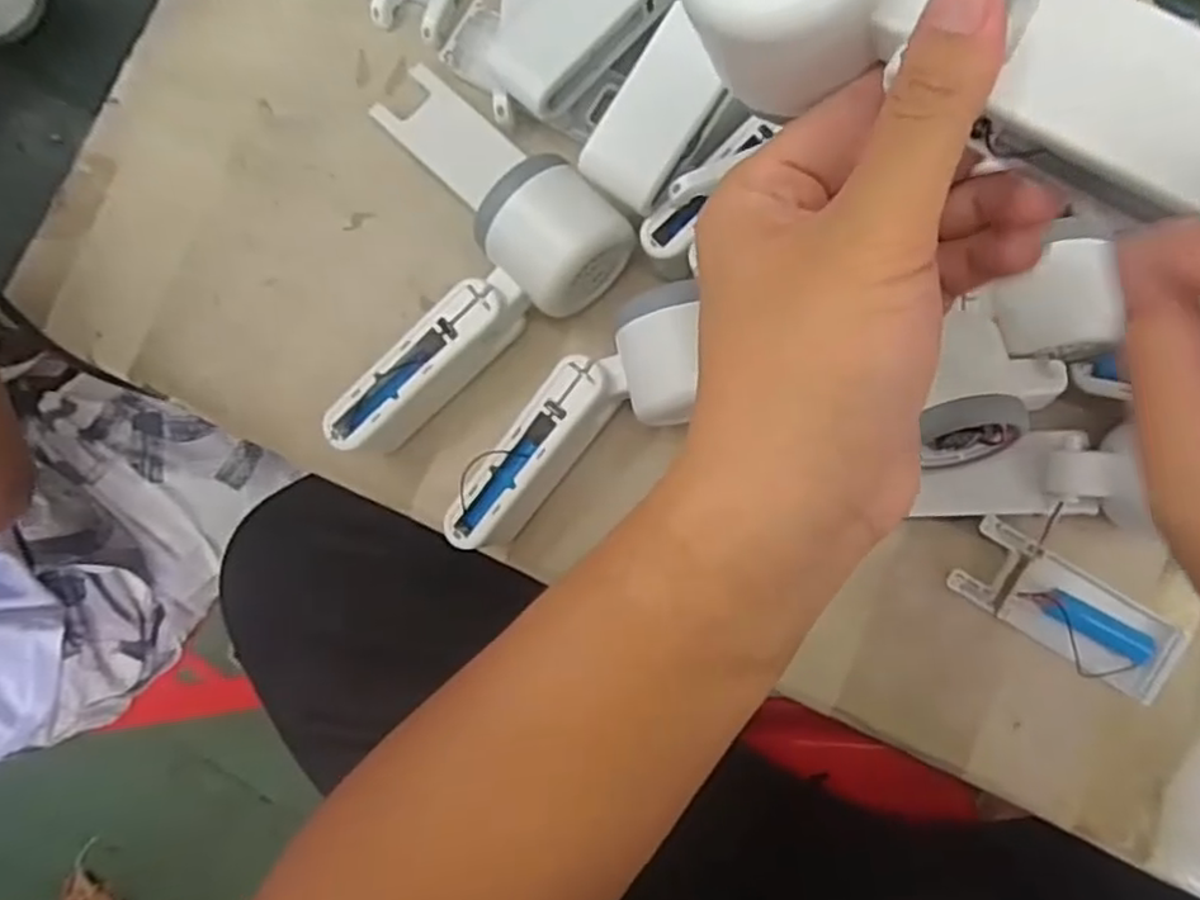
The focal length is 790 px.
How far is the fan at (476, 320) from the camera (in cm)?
37.8
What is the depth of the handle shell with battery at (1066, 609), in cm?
36.8
